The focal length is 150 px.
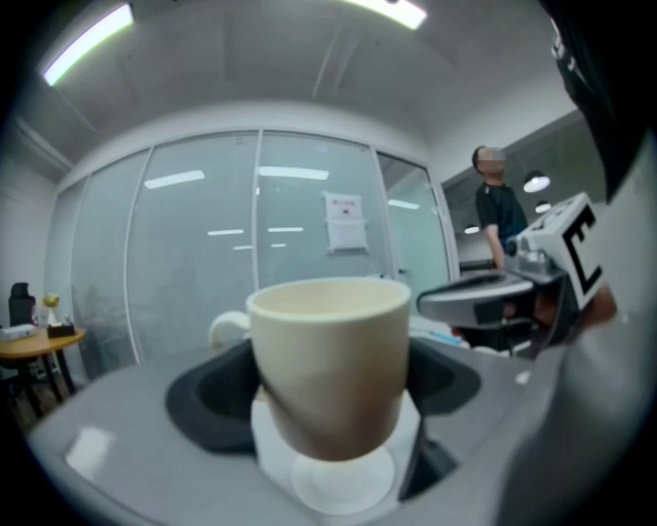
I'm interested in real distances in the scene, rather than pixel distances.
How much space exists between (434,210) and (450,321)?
206.3 centimetres

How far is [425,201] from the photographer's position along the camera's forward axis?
172.3cm

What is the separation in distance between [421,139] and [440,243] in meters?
1.590

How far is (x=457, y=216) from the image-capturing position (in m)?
2.106

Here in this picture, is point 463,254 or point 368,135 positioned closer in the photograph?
point 368,135

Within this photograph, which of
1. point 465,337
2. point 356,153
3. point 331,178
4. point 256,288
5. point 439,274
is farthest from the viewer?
point 439,274

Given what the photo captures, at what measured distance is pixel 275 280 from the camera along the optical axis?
0.952m

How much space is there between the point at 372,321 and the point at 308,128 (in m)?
1.656

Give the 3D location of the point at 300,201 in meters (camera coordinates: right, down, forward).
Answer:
(-0.211, -0.450, 1.058)

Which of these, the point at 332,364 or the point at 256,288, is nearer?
the point at 332,364

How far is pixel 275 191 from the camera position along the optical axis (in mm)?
1008

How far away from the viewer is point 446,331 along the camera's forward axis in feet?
1.779

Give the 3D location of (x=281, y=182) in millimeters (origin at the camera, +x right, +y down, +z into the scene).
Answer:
(-350, -601, 1030)

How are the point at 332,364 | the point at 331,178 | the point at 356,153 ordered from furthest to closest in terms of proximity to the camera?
the point at 356,153
the point at 331,178
the point at 332,364

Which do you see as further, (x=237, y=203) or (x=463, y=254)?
(x=463, y=254)

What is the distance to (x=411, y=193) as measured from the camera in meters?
1.870

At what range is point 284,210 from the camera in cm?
101.7

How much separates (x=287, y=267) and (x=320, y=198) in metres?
0.568

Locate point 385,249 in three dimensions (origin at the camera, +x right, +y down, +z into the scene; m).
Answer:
(0.466, -0.127, 1.247)

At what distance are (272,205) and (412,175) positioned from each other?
1895 mm

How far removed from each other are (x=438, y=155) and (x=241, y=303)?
2.758m

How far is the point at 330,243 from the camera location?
1091 mm

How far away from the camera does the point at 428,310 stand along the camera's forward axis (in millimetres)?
128
